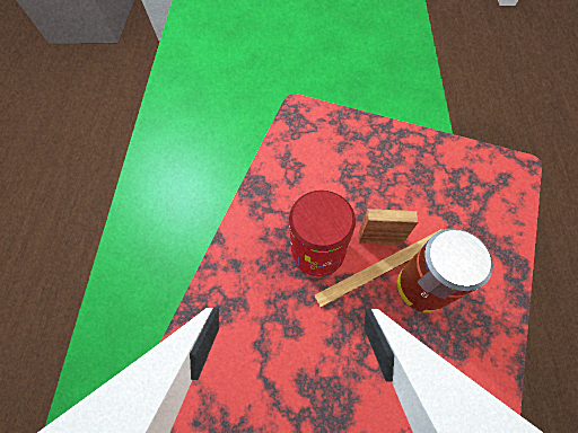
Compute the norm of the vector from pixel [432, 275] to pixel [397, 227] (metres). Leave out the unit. 0.096
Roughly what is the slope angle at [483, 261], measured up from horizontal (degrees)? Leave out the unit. 1
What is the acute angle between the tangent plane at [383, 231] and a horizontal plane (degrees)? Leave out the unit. 90
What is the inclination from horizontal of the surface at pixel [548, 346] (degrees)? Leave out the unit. 0
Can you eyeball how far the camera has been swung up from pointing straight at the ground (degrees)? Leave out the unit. 26
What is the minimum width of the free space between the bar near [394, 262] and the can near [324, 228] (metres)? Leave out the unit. 0.015
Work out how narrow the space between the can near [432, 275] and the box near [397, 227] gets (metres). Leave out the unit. 0.029
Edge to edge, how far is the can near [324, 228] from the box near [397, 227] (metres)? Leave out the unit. 0.021
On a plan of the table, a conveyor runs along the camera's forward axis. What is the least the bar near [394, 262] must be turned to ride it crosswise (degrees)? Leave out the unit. 27
